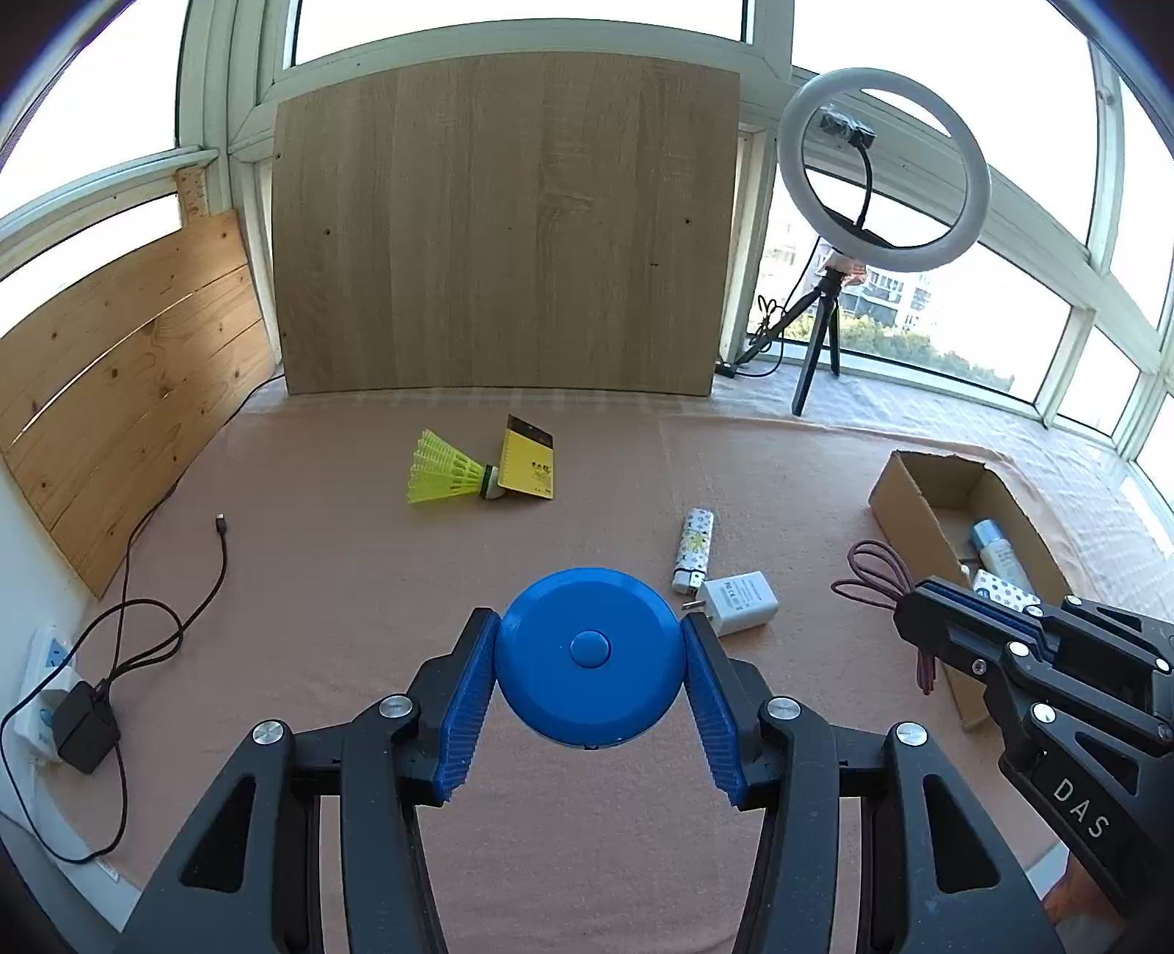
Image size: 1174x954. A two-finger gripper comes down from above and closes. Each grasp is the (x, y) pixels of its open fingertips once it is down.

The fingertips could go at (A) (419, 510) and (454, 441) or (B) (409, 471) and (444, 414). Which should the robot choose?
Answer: A

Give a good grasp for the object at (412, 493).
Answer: [[447, 503], [453, 440]]

